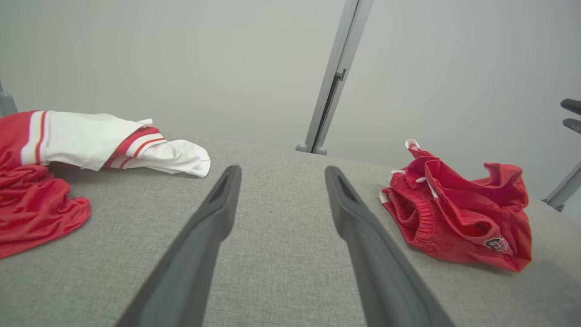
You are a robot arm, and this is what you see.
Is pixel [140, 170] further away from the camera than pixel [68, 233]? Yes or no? Yes
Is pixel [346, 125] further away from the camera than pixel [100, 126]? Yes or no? Yes
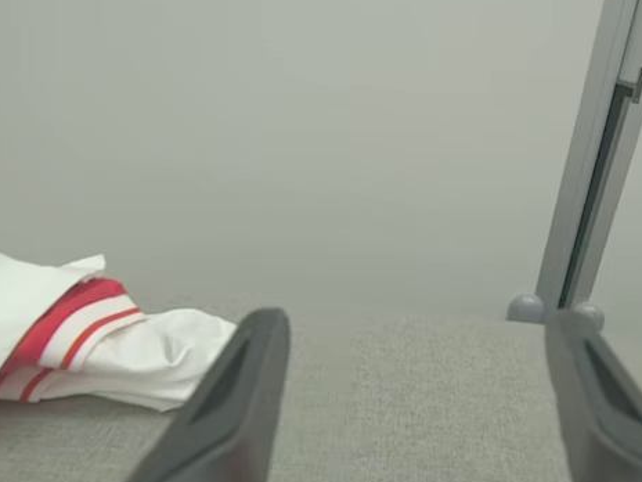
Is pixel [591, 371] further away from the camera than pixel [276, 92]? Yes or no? No
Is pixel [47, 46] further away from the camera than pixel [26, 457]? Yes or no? Yes
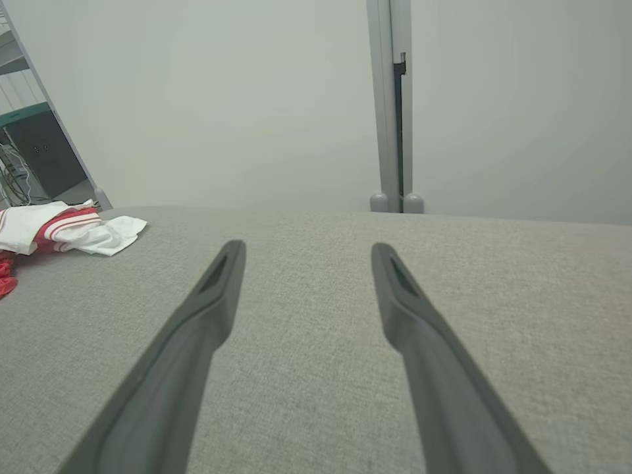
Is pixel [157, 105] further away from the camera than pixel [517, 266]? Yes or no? Yes
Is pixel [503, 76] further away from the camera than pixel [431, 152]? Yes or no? No
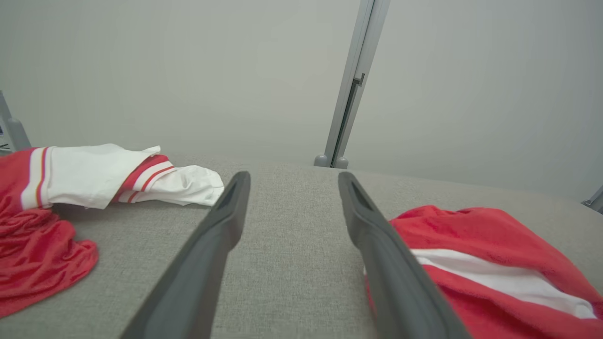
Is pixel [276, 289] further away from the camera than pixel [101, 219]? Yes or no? No
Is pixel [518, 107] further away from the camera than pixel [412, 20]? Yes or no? Yes
